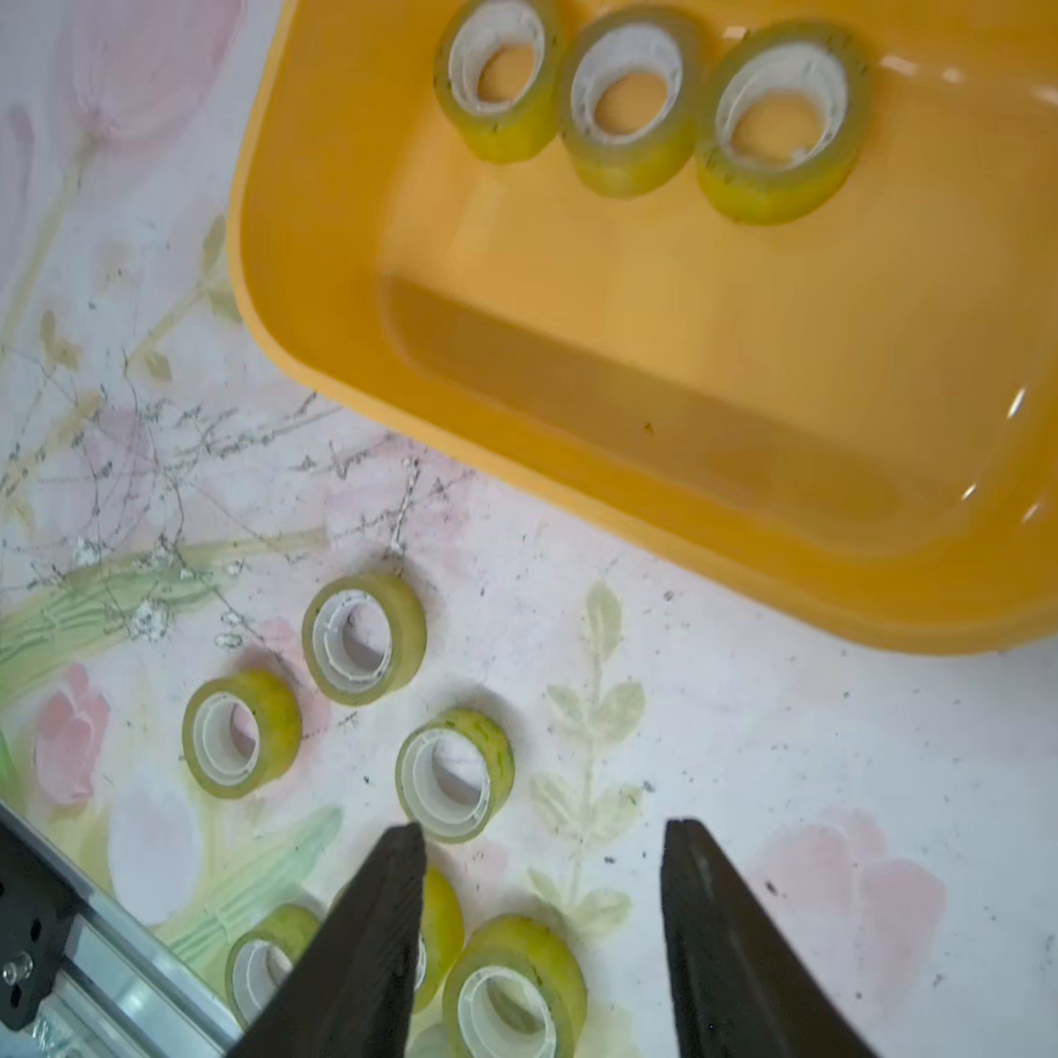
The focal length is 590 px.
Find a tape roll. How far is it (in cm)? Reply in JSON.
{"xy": [794, 56], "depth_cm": 17.4}
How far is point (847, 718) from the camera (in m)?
0.183
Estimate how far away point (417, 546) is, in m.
0.234
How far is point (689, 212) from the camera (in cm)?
19.8
